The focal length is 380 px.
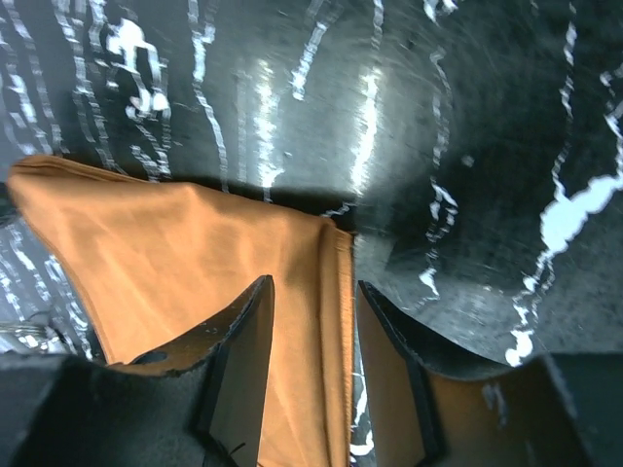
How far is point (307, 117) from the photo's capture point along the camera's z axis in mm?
145

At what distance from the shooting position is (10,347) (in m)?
0.55

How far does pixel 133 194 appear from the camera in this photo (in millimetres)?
202

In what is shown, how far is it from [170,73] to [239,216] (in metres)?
0.07

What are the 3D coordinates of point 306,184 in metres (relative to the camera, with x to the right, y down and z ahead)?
(-0.004, -0.022, 0.159)

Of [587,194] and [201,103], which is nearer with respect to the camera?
[587,194]

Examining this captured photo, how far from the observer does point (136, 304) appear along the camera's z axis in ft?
0.89

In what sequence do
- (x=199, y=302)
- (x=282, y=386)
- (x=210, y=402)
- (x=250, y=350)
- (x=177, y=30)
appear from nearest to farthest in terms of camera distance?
(x=210, y=402), (x=250, y=350), (x=177, y=30), (x=282, y=386), (x=199, y=302)

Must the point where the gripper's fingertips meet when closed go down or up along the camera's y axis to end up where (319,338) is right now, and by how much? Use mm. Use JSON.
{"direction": "down", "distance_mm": 29}

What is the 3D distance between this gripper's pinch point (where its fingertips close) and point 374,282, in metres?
0.03

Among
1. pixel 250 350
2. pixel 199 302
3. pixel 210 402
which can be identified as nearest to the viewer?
pixel 210 402

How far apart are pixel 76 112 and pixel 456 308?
22.8cm

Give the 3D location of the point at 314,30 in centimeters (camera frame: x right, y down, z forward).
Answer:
(0.0, -7.0, 12.9)

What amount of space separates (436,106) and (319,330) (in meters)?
0.11

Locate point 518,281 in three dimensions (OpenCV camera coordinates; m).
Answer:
(0.070, 0.015, 0.131)

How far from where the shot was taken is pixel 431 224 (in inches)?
5.45

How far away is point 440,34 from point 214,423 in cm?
11.6

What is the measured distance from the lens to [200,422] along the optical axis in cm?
6.0

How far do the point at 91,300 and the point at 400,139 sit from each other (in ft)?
0.94

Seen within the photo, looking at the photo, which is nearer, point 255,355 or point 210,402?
point 210,402

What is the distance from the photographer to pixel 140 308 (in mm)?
271

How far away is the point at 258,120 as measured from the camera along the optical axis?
0.16m

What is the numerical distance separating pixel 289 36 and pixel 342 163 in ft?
0.16

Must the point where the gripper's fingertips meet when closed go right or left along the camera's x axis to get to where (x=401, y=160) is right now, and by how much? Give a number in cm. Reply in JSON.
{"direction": "right", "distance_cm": 3.2}

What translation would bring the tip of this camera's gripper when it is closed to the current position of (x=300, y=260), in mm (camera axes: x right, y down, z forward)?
(-5, -10, 13)

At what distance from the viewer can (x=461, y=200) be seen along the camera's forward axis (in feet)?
0.42

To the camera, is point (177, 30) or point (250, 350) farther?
point (177, 30)
